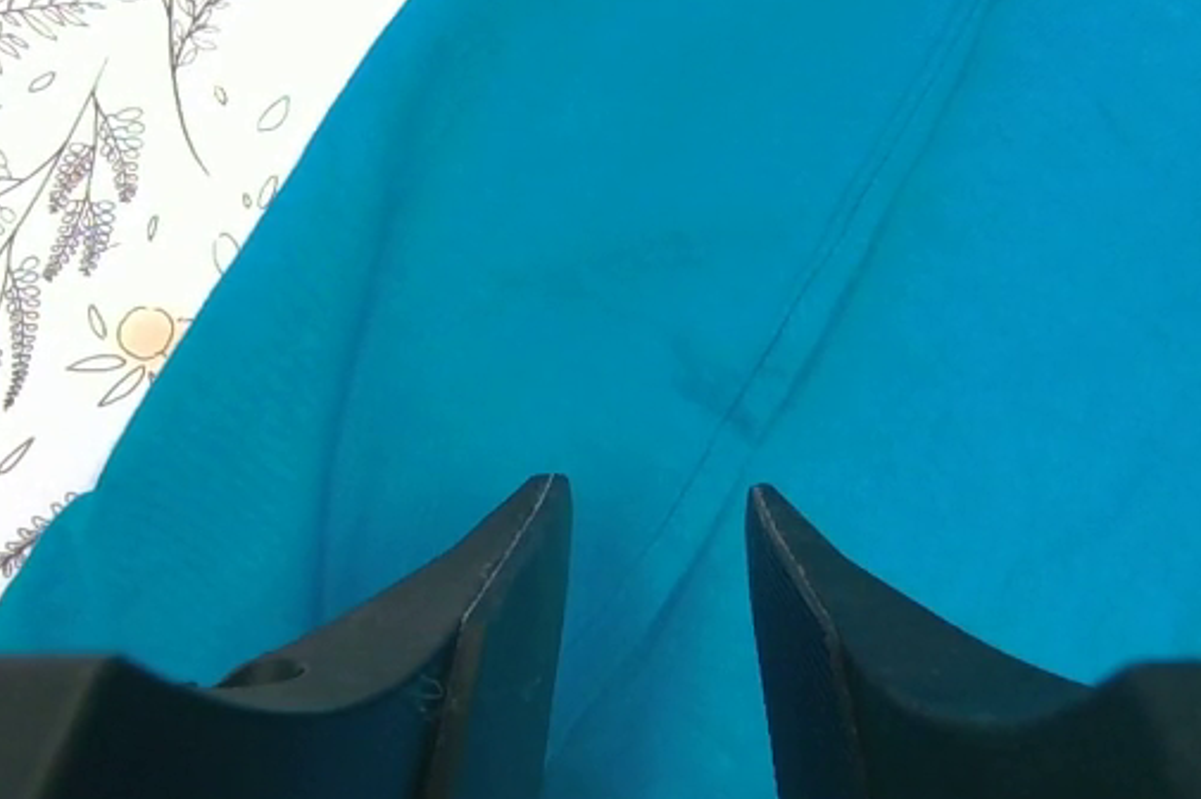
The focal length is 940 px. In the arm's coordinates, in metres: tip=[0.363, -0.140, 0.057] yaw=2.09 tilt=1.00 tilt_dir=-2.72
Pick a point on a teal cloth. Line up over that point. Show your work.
Teal cloth: pixel (945, 174)
Spot straight below the gripper: (622, 497)
Offset right in the picture ~ 0.071 m
Offset up in the picture ~ 0.071 m
Picture right, in the arm's axes = (cos(yaw), sin(yaw)) = (cos(2.09), sin(2.09)) = (-0.496, 0.868)
Picture up, in the arm's axes = (-sin(yaw), cos(yaw)) = (-0.868, -0.496)
Move = offset right * picture right + offset up * picture up = 0.071 * (-0.496, 0.868) + 0.071 * (-0.868, -0.496) = (-0.097, 0.026) m
Target = tip + move = (0.363, -0.140) + (-0.097, 0.026) = (0.266, -0.114) m
Length of the move = sqrt((-0.097)**2 + 0.026**2) = 0.100 m
Lined up to begin with (within 0.02 m)? 0.100 >= 0.02, so no
